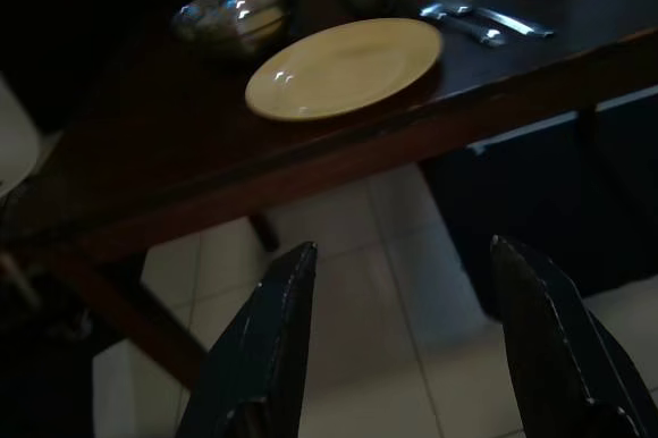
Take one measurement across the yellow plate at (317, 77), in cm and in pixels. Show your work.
Real span ≈ 20.5 cm
Edges: (247, 103), (439, 34)
Apparent span = √((439 − 247)² + (103 − 34)²) = 204 px
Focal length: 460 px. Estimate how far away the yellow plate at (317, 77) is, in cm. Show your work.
Distance = focal length × real span ÷ apparent span = 460 × 20.5 ÷ 204 = 46.2 cm
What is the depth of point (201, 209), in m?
0.449
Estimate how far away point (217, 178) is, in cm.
42.6
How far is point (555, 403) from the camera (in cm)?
7.6
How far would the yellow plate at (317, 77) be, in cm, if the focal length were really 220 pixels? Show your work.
Distance = focal length × real span ÷ apparent span = 220 × 20.5 ÷ 204 = 22.1 cm
